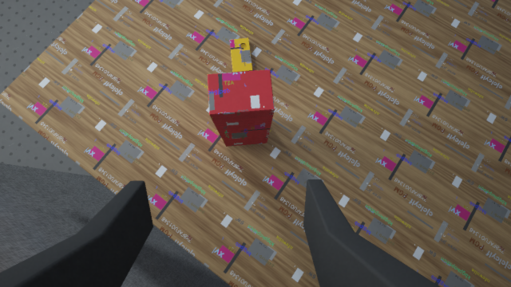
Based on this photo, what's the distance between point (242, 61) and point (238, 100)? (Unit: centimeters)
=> About 23.9 cm
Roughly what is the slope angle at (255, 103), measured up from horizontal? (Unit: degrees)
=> About 0°
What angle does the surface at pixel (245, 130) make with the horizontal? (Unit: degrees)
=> About 90°
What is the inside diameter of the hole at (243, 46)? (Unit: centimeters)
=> About 1.5 cm
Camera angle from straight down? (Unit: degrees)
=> About 12°
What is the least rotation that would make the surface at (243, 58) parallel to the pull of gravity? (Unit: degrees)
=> About 90°
